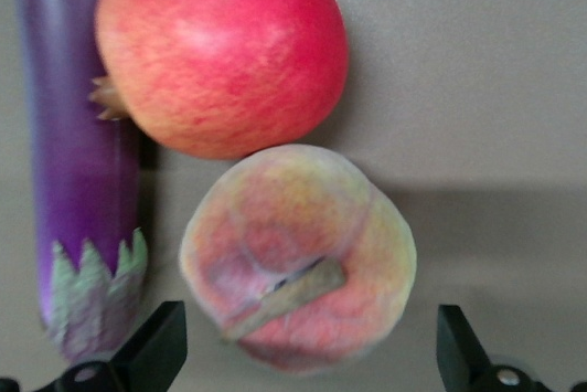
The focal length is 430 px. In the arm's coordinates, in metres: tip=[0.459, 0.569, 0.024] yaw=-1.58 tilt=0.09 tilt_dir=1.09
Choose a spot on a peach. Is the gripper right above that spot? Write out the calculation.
Peach: at (297, 255)
Going straight down, the gripper lands at: (315, 312)
Gap right in the picture: about 0.001 m
Gap up in the picture: about 0.036 m
Picture right, in the arm's axes = (cos(yaw), sin(yaw)) = (cos(-1.58), sin(-1.58)) = (-0.009, -1.000)
Picture up, in the arm's axes = (-sin(yaw), cos(yaw)) = (1.000, -0.009)
Move = gap right * picture right + gap up * picture up = 0.001 * (-0.009, -1.000) + 0.036 * (1.000, -0.009) = (0.036, -0.001) m
Target = tip + move = (0.459, 0.569) + (0.036, -0.001) = (0.495, 0.568) m
Distance to move = sqrt(0.036^2 + (-0.001)^2) = 0.036 m
Lined up (within 0.02 m)? 0.036 >= 0.02, so no
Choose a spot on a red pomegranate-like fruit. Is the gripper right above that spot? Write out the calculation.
Red pomegranate-like fruit: at (225, 39)
Going straight down, the gripper lands at: (315, 312)
Gap right in the picture: about -0.018 m
Gap up in the picture: about 0.096 m
Picture right, in the arm's axes = (cos(yaw), sin(yaw)) = (cos(-1.58), sin(-1.58)) = (-0.009, -1.000)
Picture up, in the arm's axes = (-sin(yaw), cos(yaw)) = (1.000, -0.009)
Move = gap right * picture right + gap up * picture up = -0.018 * (-0.009, -1.000) + 0.096 * (1.000, -0.009) = (0.096, 0.017) m
Target = tip + move = (0.459, 0.569) + (0.096, 0.017) = (0.555, 0.586) m
Distance to move = sqrt(0.096^2 + 0.017^2) = 0.097 m
Lined up (within 0.02 m)? 0.097 >= 0.02, so no
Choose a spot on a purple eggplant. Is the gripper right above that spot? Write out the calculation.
Purple eggplant: at (76, 112)
Going straight down, the gripper lands at: (315, 312)
Gap right in the picture: about -0.084 m
Gap up in the picture: about 0.077 m
Picture right, in the arm's axes = (cos(yaw), sin(yaw)) = (cos(-1.58), sin(-1.58)) = (-0.009, -1.000)
Picture up, in the arm's axes = (-sin(yaw), cos(yaw)) = (1.000, -0.009)
Move = gap right * picture right + gap up * picture up = -0.084 * (-0.009, -1.000) + 0.077 * (1.000, -0.009) = (0.078, 0.083) m
Target = tip + move = (0.459, 0.569) + (0.078, 0.083) = (0.537, 0.652) m
Distance to move = sqrt(0.078^2 + 0.083^2) = 0.114 m
Lined up (within 0.02 m)? 0.114 >= 0.02, so no
